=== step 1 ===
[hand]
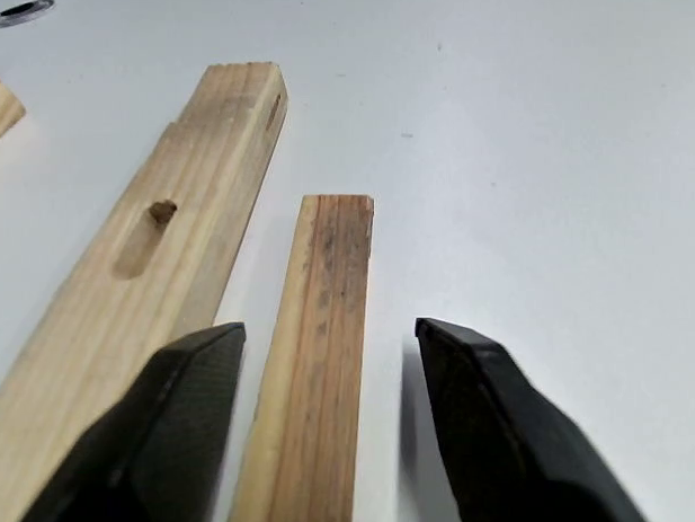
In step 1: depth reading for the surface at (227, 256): 0.124 m.
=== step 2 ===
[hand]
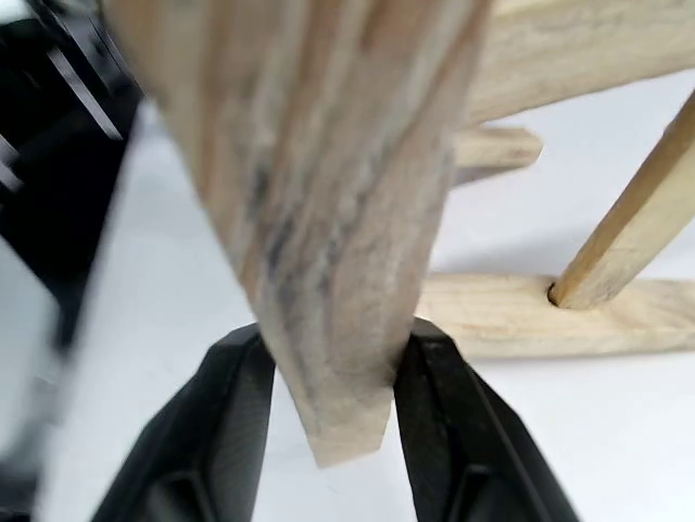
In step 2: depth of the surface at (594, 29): 0.061 m.
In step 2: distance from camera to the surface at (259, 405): 0.072 m.
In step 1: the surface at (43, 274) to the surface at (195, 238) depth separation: 0.022 m.
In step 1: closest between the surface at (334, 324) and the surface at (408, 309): The surface at (334, 324).
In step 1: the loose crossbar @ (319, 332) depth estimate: 0.095 m.
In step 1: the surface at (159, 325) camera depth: 0.094 m.
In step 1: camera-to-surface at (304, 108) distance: 0.189 m.
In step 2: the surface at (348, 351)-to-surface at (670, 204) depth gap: 0.042 m.
